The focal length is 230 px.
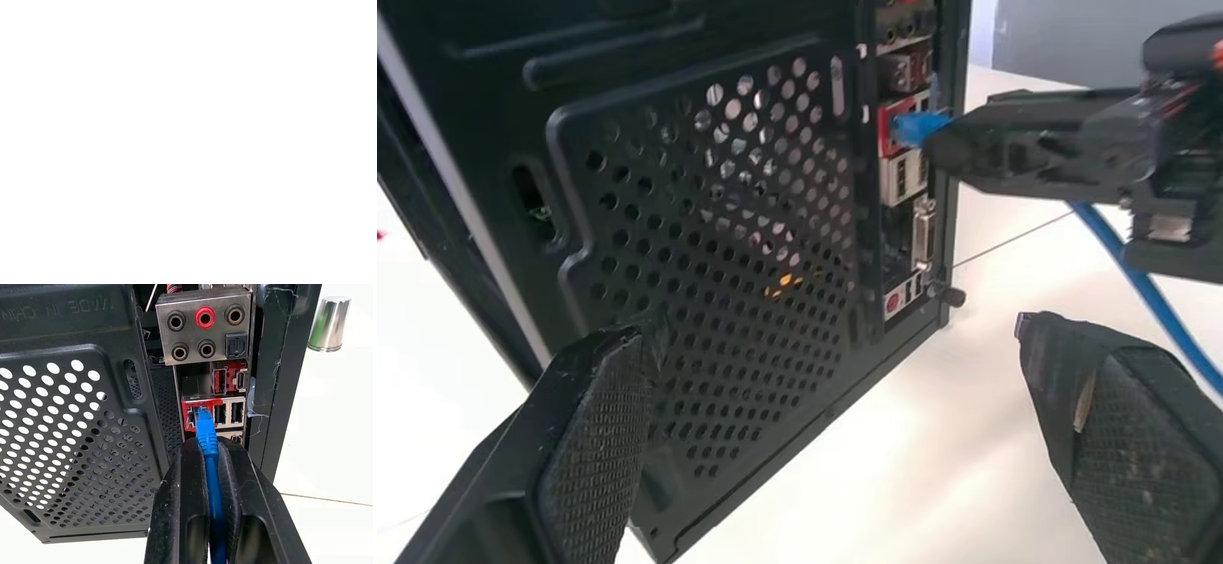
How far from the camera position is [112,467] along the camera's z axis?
0.461 ft

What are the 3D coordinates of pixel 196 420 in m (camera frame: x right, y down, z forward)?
(0.006, -0.002, 0.115)

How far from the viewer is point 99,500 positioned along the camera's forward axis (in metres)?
0.16

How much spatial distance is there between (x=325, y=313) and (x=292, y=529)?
49.9 centimetres

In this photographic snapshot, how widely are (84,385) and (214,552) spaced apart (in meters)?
0.09

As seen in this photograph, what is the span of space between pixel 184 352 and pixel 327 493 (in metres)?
0.20

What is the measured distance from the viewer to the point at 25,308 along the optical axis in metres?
0.08

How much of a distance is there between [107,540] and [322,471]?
21.9cm

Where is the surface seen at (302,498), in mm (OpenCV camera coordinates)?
(112, 71, 215)

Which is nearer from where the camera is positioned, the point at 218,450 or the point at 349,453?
the point at 218,450

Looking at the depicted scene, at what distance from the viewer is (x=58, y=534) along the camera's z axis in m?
0.19

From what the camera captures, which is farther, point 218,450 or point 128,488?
point 128,488

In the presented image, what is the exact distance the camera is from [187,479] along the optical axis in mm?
66

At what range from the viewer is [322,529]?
0.19m

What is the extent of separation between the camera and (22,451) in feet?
0.42

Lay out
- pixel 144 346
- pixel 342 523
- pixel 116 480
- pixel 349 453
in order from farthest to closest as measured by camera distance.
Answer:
pixel 349 453 → pixel 342 523 → pixel 116 480 → pixel 144 346

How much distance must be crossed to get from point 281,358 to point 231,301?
1.30 inches

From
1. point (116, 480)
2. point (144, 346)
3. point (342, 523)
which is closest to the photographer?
point (144, 346)

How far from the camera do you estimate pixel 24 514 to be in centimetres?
17.2

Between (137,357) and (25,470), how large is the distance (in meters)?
0.10

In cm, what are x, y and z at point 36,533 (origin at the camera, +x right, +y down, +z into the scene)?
(-12.2, 9.0, 18.7)

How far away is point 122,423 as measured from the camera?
0.391 feet

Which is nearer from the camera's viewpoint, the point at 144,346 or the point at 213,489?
the point at 213,489
